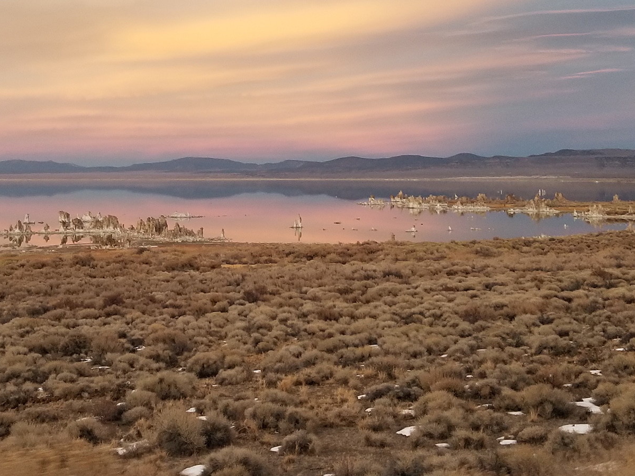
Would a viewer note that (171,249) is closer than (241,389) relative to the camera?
No

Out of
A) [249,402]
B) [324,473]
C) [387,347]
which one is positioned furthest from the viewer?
[387,347]

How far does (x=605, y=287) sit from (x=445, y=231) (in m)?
36.6

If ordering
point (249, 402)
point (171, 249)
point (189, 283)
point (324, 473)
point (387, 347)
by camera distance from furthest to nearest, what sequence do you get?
point (171, 249) → point (189, 283) → point (387, 347) → point (249, 402) → point (324, 473)

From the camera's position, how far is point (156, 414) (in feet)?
27.1

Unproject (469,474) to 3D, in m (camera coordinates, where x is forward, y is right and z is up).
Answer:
(6.31, 1.34, -2.12)

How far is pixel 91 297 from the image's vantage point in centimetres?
1905

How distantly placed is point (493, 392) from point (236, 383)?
3.71 meters

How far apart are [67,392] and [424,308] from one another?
9152 mm

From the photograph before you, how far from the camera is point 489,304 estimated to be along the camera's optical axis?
1629 cm

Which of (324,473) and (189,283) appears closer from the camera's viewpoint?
(324,473)

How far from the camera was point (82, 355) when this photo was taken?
12.1 metres

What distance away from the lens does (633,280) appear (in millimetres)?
20476

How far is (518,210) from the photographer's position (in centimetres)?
8147

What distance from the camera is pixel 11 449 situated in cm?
709

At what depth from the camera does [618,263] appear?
86.9ft

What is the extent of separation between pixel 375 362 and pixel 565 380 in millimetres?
2754

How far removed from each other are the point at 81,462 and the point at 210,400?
240 cm

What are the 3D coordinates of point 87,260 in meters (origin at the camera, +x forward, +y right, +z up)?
(30.35, -10.68, -1.05)

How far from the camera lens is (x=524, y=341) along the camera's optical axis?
12.7 meters

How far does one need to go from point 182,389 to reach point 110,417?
1.34m

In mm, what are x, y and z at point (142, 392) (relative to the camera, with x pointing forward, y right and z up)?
(9157, -2426, -2155)

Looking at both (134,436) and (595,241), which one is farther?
(595,241)
